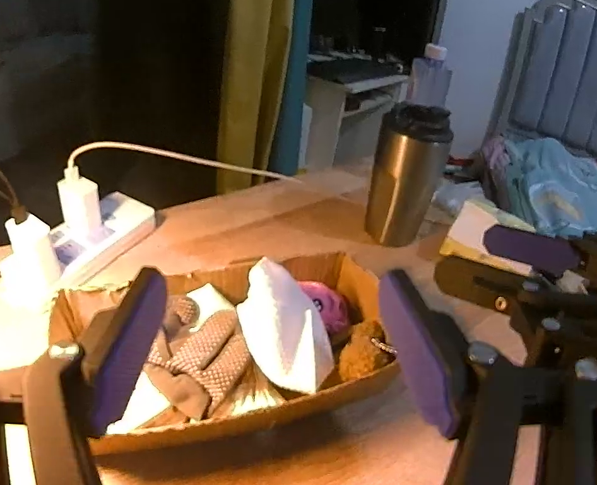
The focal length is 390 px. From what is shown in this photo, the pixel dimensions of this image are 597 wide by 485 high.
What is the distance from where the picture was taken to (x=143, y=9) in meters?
0.759

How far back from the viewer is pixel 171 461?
24.2cm

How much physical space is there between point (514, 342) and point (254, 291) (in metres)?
0.301

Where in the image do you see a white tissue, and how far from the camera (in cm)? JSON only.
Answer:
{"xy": [288, 329], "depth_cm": 26.9}

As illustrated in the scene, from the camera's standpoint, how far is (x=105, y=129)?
810 mm

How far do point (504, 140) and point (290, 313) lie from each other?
6.125 ft

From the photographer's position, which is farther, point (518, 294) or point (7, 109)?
point (7, 109)

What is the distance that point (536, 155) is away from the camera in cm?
148.6

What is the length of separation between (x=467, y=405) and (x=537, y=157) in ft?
5.827

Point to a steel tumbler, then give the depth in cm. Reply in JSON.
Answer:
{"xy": [405, 173], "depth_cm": 42.1}

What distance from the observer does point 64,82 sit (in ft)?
2.139

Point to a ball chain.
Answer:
(384, 347)

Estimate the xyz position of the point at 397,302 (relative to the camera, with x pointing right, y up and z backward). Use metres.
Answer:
(0.029, -0.018, -0.110)

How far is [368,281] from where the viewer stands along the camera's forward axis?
0.337 metres

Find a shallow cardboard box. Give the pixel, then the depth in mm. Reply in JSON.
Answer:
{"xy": [247, 424], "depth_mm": 240}

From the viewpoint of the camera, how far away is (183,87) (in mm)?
952

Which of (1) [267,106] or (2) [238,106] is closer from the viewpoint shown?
(2) [238,106]

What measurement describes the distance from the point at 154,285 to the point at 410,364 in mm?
77

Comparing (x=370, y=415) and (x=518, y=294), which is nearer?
(x=518, y=294)

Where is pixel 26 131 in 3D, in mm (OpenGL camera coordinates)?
(-541, 202, -607)

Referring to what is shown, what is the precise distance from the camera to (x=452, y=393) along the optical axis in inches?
3.10

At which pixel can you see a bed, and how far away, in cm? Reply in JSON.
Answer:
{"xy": [588, 186], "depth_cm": 138.4}

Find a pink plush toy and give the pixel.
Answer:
(329, 307)
